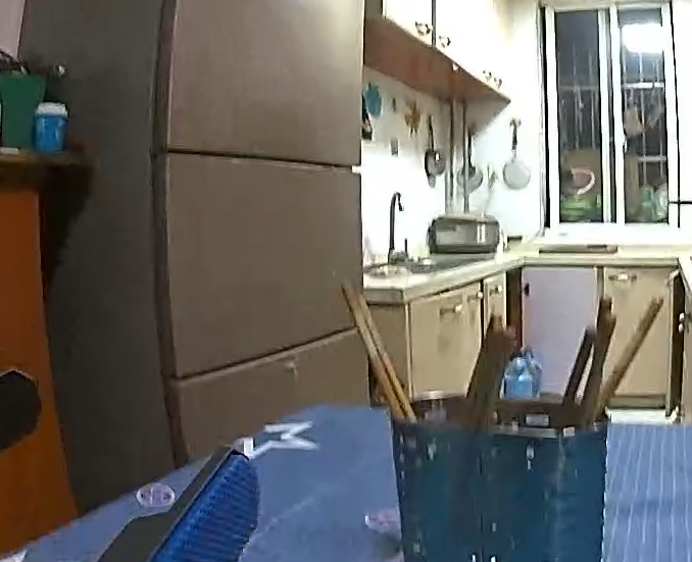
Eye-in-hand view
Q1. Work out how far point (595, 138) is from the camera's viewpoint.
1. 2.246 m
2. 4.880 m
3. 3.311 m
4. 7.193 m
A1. 3.

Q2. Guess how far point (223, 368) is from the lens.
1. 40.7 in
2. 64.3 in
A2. 1.

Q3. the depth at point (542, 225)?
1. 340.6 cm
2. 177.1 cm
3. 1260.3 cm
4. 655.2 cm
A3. 1.

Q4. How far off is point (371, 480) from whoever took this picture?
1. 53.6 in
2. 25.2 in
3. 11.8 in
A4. 2.

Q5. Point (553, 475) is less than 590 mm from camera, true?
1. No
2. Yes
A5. 2.

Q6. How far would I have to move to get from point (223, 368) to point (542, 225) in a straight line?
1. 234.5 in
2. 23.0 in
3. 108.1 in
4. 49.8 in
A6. 3.

